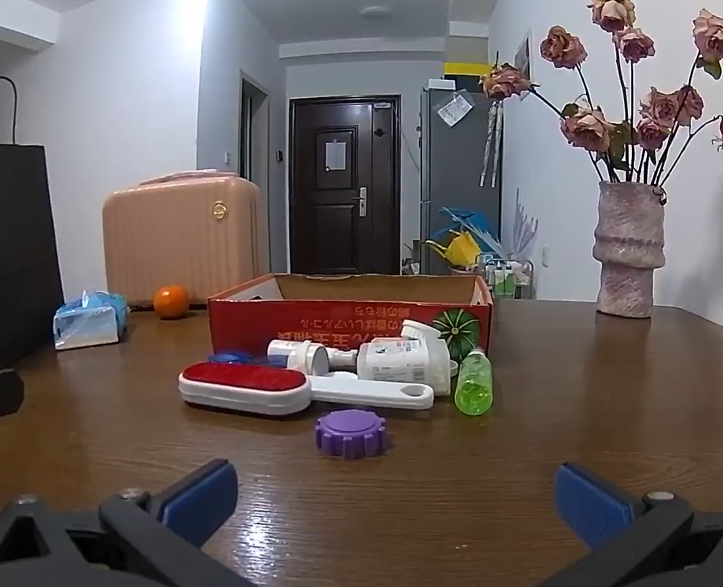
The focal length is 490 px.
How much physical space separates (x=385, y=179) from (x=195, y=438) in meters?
4.729

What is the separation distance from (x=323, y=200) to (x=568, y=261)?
354.0cm

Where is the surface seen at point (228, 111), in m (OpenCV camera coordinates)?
(-0.996, -1.365, 3.364)

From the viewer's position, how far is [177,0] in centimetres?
270.7

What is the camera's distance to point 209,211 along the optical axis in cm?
80.8

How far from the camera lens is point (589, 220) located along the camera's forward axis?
1506 millimetres

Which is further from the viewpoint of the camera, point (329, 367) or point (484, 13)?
point (484, 13)

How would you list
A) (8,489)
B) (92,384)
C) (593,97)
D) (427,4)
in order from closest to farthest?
1. (8,489)
2. (92,384)
3. (593,97)
4. (427,4)

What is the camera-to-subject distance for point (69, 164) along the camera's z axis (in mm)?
2936

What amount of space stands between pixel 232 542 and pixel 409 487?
0.373 feet

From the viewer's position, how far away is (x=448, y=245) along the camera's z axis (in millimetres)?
3073

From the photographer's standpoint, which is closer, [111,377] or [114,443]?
[114,443]

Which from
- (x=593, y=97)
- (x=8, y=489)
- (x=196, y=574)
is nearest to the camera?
(x=196, y=574)

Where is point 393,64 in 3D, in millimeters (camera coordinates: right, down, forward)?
(290, -2377, 4637)

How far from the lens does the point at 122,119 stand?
2859mm

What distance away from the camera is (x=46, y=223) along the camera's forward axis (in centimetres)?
67.5

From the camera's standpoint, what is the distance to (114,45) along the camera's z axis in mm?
2781

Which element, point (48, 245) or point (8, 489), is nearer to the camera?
point (8, 489)

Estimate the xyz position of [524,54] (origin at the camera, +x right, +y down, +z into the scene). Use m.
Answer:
(0.818, -1.277, 2.235)

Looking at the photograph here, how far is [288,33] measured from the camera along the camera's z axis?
419.8cm

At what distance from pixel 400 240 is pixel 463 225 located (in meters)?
2.160

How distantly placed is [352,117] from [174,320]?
4.482m

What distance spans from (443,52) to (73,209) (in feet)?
11.751
